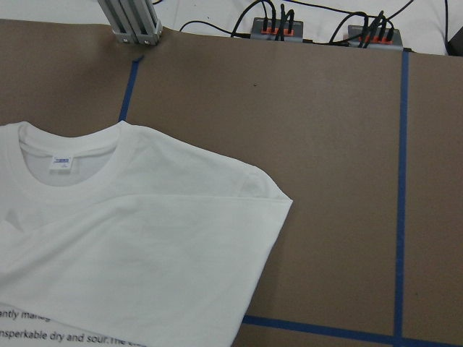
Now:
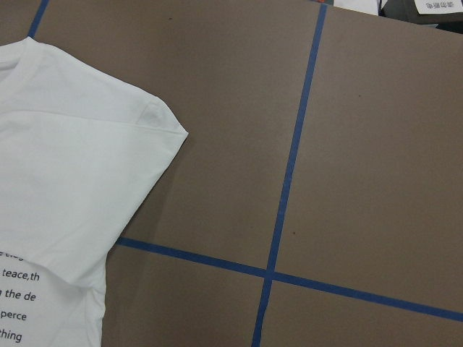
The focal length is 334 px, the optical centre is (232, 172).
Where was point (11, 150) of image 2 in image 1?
[123, 236]
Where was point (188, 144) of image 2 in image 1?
[293, 211]
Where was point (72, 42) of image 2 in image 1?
[163, 120]
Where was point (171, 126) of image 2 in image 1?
[274, 195]
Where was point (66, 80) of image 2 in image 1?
[164, 159]
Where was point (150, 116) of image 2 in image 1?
[251, 186]
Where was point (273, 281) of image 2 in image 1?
out of view
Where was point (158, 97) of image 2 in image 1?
[256, 167]
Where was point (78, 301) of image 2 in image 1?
out of view
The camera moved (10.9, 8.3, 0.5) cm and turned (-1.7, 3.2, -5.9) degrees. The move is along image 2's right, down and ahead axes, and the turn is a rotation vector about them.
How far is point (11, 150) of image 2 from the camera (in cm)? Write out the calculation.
In image 1: (123, 236)
Lens distortion: small
With the camera's turn undone = (123, 236) rotated by (1.7, -3.2, 5.9) degrees = (97, 214)
Disparity in x = 97 - 11 = 86 px
Pixels from centre = 97 - 232 = -135 px
Depth = (focal length * move right - pixels from centre * move ahead) / disparity = (334 * 10.9 - (-135) * 0.5) / 86 = (3640.6 - (-67.5)) / 86 = 3708.1 / 86 = 43.1 cm
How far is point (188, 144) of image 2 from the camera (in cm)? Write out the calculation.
In image 1: (293, 211)
Lens distortion: small
With the camera's turn undone = (293, 211) rotated by (1.7, -3.2, 5.9) degrees = (270, 206)
Disparity in x = 270 - 188 = 82 px
Pixels from centre = 270 - 232 = 38 px
Depth = (focal length * move right - pixels from centre * move ahead) / disparity = (334 * 10.9 - 38 * 0.5) / 82 = (3640.6 - 19) / 82 = 3621.6 / 82 = 44.2 cm
